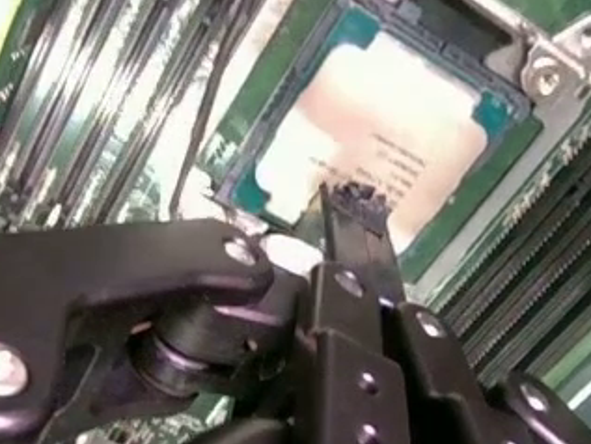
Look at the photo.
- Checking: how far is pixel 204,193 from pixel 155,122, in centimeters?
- 2.1 cm
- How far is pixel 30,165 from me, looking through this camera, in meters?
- 0.176 m
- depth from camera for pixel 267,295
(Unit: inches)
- 4.7 in
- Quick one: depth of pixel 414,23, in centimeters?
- 16.3 cm
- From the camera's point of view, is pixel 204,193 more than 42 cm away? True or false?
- false
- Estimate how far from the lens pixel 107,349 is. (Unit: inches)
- 4.0 in
